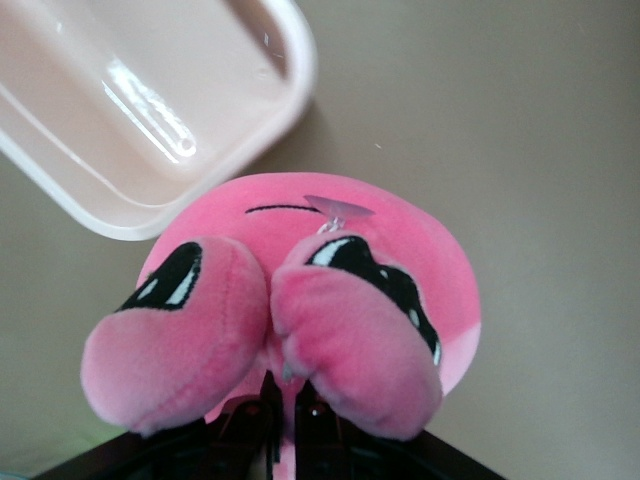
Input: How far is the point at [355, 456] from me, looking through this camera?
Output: 4.2 inches.
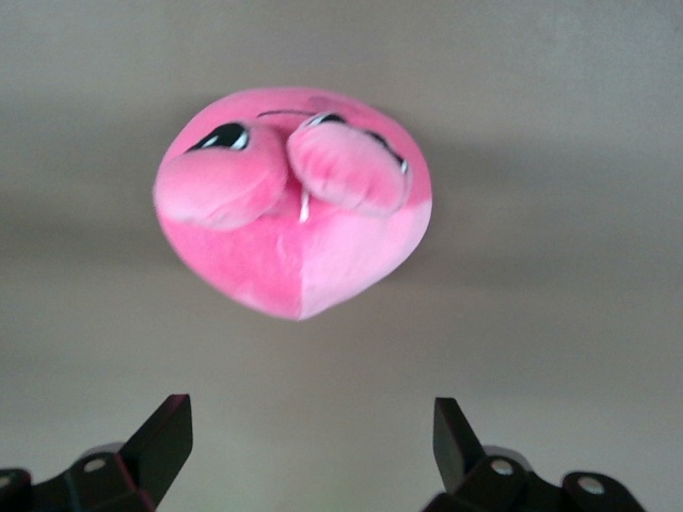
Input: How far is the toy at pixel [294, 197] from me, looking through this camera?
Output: 8.0 inches.
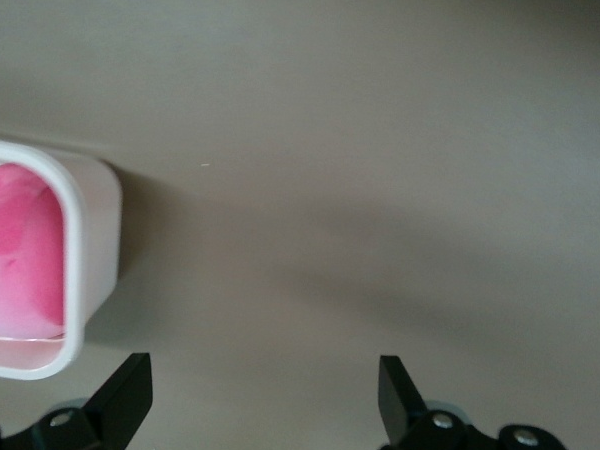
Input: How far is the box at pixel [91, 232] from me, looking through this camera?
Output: 15.0 inches.
